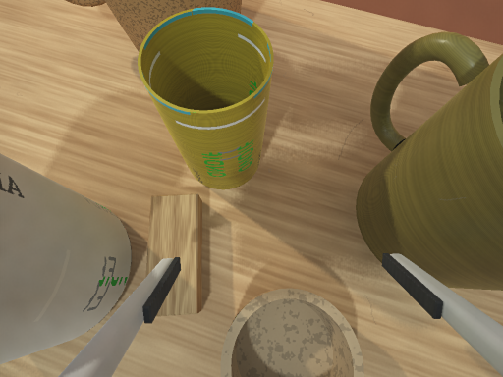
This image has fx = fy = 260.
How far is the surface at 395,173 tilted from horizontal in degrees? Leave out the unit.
90
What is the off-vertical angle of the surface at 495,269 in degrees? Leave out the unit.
0
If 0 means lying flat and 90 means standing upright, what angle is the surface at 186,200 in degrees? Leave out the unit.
1
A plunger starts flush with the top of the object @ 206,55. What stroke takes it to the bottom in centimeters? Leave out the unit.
7.6
